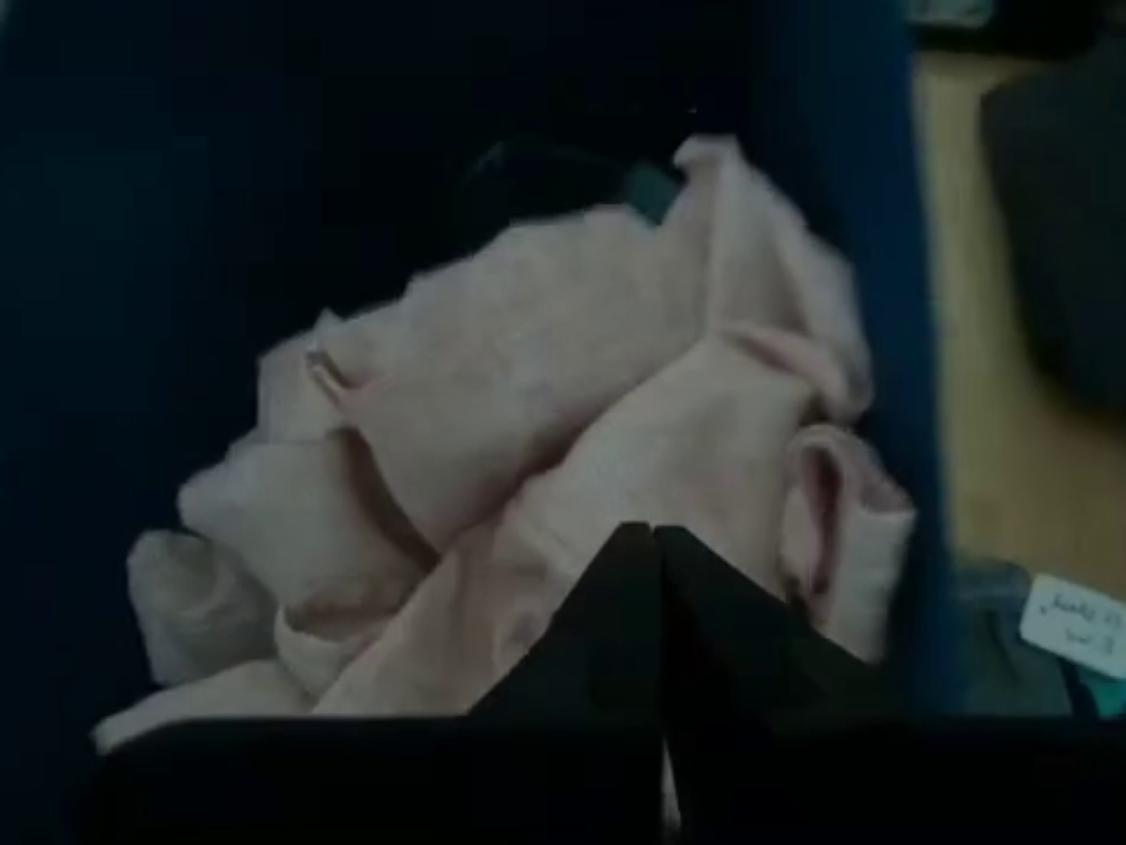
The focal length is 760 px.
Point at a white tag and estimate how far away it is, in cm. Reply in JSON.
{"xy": [1082, 625], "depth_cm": 35.3}
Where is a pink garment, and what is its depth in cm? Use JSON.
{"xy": [608, 379], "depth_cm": 20.3}
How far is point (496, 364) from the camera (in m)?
0.20
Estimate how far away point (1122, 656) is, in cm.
34.7
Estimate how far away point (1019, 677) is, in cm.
35.0
